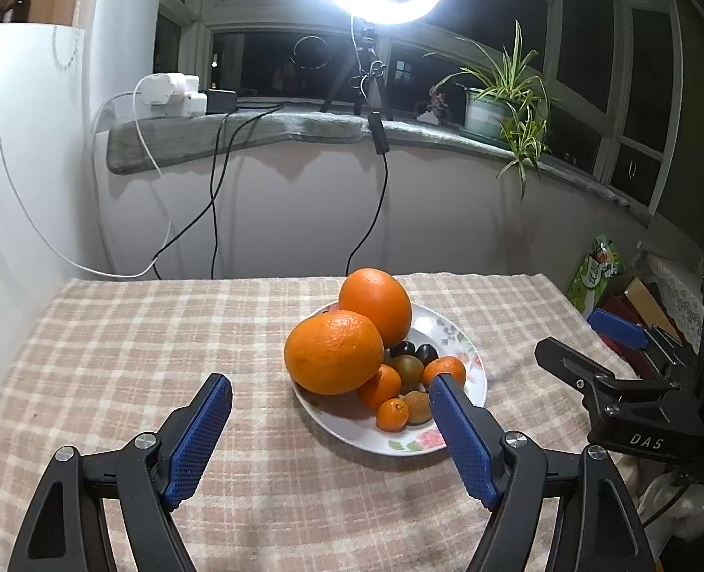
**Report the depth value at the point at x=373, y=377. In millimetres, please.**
Approximately 238 mm.

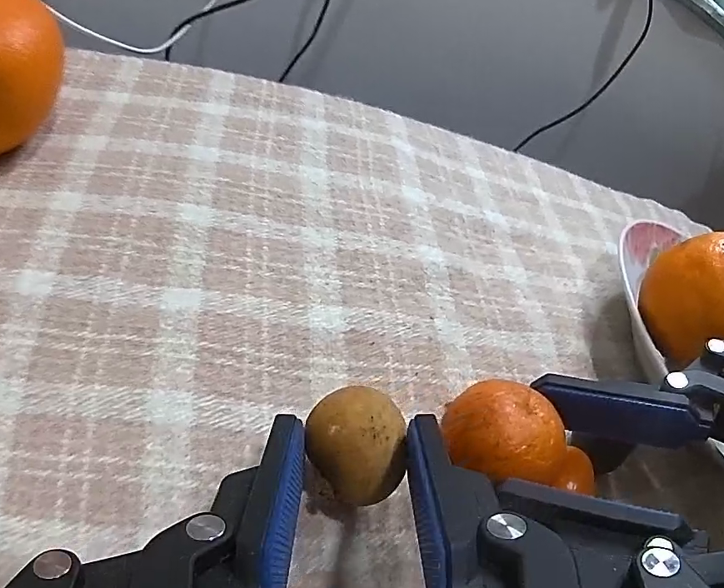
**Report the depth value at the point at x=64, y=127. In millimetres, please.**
Approximately 184 mm.

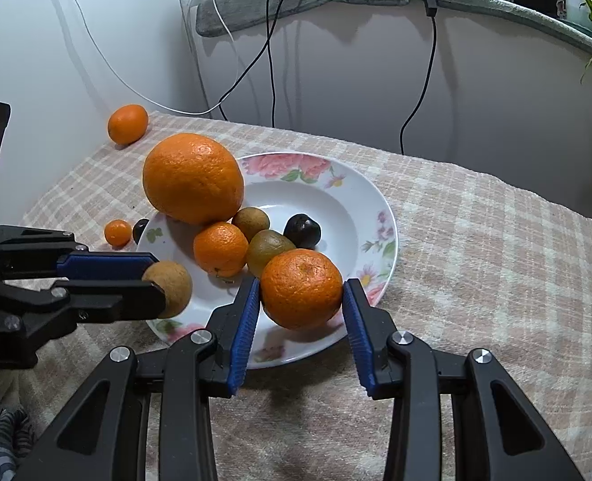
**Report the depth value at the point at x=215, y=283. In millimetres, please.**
Approximately 188 mm.

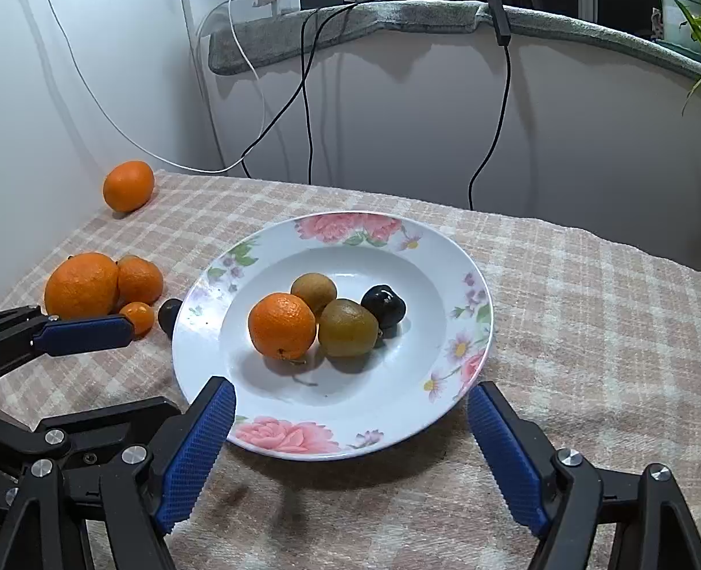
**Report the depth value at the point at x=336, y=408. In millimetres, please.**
Approximately 170 mm.

